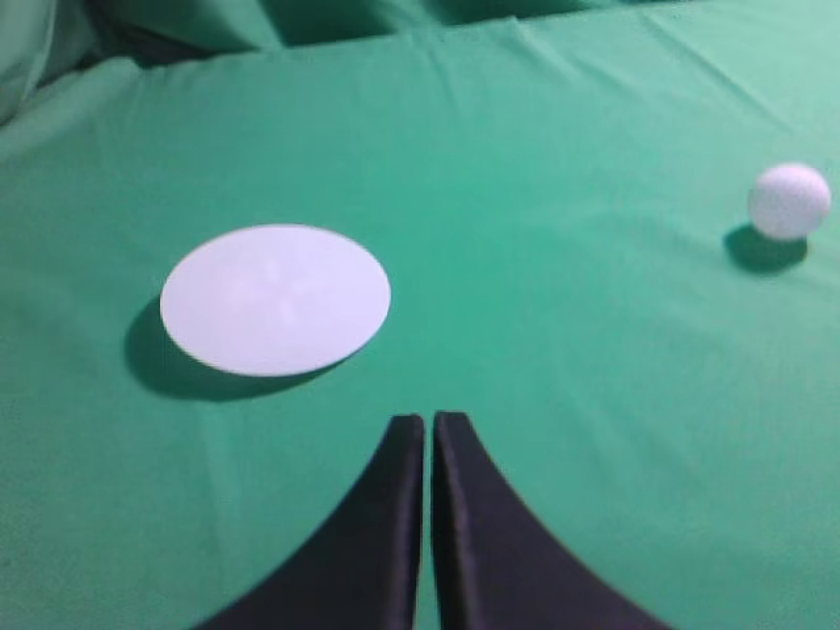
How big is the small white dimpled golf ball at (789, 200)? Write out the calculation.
Physical size: about 4.0 cm
Opposite edges: (786, 165), (793, 239)
Size in pixels = sqrt((793 - 786)^2 + (239 - 165)^2) = 74 px
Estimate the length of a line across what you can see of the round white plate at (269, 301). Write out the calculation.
Physical size: about 11.9 cm
Opposite edges: (160, 300), (389, 300)
Size in pixels = 389 - 160 = 229 px
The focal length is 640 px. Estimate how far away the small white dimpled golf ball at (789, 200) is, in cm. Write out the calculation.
Distance from the camera = focal length * physical size / size in pixels = 640 * 4.0 / 74 = 34.6 cm
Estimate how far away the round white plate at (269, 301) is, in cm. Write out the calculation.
Distance from the camera = focal length * physical size / size in pixels = 640 * 11.9 / 229 = 33.3 cm
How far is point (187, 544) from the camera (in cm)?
24.7
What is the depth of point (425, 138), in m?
0.488
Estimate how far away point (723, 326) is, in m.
0.317
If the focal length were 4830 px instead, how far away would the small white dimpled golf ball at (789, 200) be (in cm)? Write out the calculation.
Distance from the camera = focal length * physical size / size in pixels = 4830 * 4.0 / 74 = 261.1 cm
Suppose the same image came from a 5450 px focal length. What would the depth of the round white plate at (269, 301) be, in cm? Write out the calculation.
Distance from the camera = focal length * physical size / size in pixels = 5450 * 11.9 / 229 = 283.2 cm
